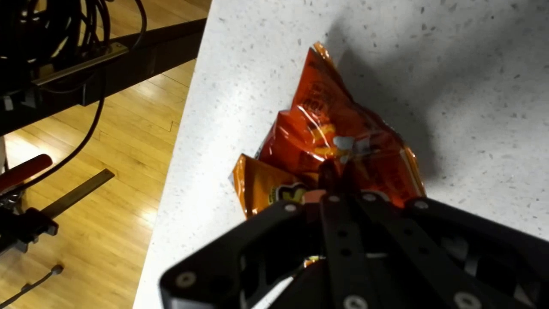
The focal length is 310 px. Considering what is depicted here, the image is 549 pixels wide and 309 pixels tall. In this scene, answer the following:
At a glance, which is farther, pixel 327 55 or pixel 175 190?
pixel 175 190

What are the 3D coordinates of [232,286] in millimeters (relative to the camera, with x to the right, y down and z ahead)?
(-12, 37, 87)

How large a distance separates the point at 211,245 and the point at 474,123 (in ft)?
0.485

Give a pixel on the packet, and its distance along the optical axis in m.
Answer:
[315, 124], 0.148 m

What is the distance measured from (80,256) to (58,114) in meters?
1.006

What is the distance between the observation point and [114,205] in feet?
5.481

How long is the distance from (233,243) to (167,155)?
1.386m

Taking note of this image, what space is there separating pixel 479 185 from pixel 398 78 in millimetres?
79

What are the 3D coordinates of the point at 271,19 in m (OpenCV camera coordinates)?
(-0.003, -0.074, 0.171)

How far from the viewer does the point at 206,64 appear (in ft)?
0.637

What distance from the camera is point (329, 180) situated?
0.148 meters

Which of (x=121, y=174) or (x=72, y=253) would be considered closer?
(x=121, y=174)

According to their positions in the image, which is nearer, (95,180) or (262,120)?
(262,120)

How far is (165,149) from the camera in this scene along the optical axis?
1391mm

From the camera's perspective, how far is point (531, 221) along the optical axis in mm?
184

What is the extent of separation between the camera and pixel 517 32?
0.142 m

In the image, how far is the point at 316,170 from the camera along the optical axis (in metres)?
0.152

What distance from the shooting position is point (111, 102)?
1359mm
